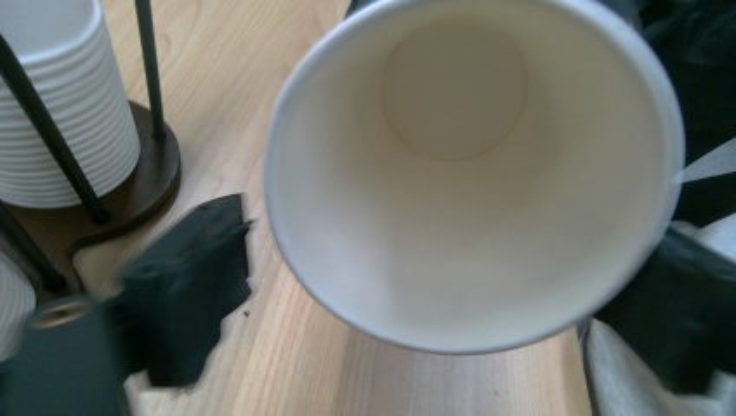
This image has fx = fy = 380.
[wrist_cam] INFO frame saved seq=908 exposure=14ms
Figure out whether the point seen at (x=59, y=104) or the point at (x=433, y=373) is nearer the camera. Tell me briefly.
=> The point seen at (x=59, y=104) is the nearer one.
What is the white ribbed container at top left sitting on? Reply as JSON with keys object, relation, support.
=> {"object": "white ribbed container", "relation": "on", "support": "dark brown base of the rack"}
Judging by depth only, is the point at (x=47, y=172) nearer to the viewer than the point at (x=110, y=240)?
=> yes
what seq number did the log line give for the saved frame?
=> The saved frame's seq number is 908.
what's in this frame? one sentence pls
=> A wrist-camera view looking into an empty white cup between dark gripper fingers, with a light wood surface below and a rack holding white ribbed items at the left.
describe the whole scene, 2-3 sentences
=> The camera looks down at a light wood-grain surface, with the open mouth of a pale, empty cup filling much of the view. Dark gripper fingers show on both sides of it, a bit blurry. On the left is a rack with a dark brown base and thin dark rods, holding white ribbed containers.
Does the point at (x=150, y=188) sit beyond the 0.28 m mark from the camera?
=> no
